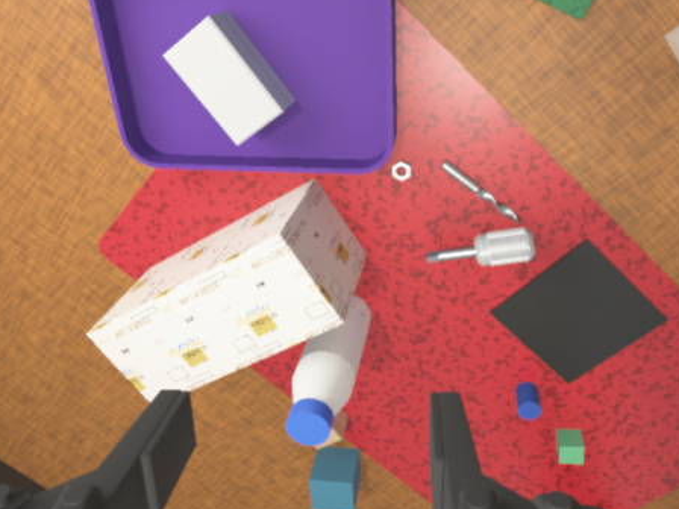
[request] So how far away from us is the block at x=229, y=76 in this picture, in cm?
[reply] Approximately 39.0cm
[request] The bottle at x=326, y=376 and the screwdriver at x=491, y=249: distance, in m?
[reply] Approximately 0.150m
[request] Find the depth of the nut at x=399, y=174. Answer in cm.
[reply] Approximately 43.4cm
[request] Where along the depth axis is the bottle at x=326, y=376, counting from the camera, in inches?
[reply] Approximately 16.3in
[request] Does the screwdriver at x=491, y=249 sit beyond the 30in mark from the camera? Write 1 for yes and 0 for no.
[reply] 0
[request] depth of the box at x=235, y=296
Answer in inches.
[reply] Approximately 15.8in
